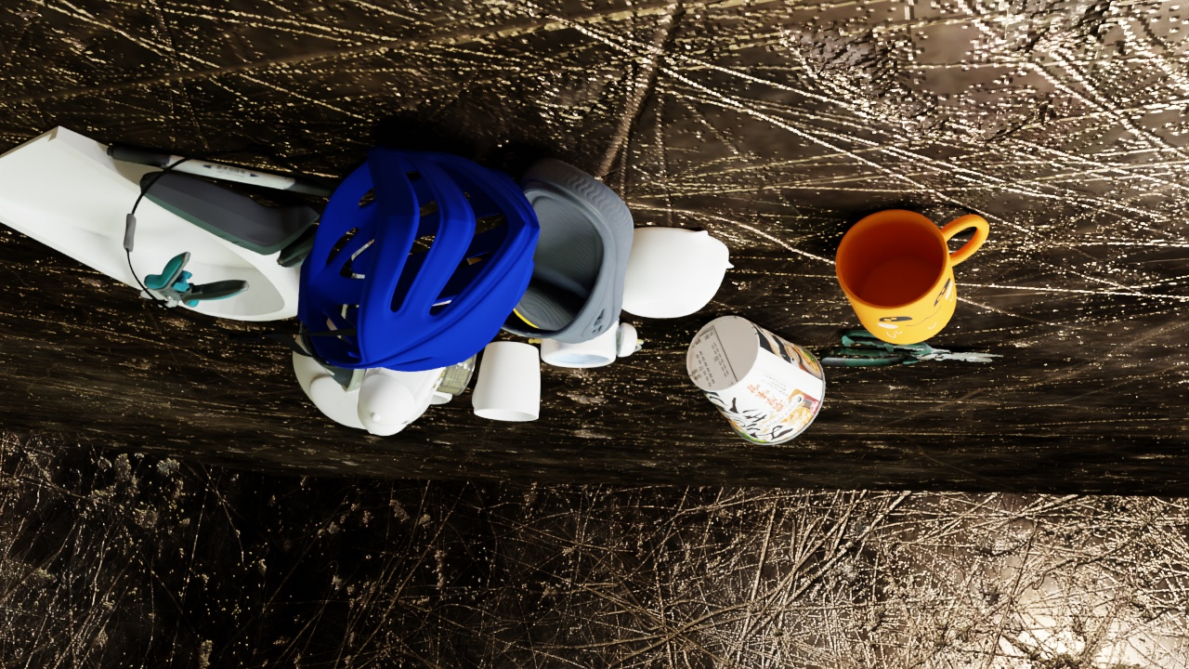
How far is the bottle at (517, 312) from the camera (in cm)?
80.3
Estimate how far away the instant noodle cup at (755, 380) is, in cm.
92.9
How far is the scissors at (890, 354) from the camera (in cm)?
99.3
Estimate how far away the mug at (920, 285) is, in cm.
64.7
